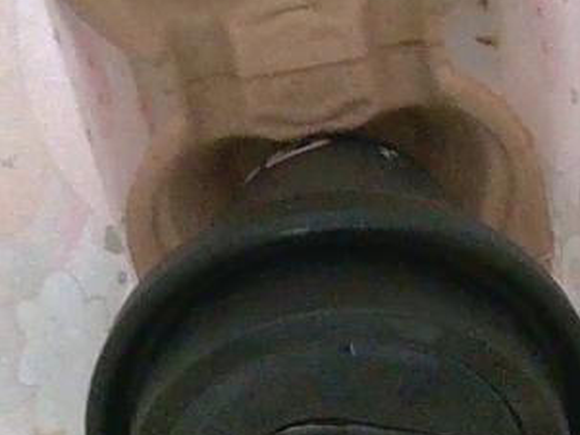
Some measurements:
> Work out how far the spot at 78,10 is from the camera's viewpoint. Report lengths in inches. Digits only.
7.2
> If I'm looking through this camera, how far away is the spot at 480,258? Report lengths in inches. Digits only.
4.6
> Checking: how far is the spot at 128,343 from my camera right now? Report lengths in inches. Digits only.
4.8
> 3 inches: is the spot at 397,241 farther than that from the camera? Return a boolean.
True
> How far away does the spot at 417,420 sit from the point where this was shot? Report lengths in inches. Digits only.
4.3
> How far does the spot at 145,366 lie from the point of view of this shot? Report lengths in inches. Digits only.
4.8
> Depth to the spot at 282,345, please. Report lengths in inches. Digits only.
4.3
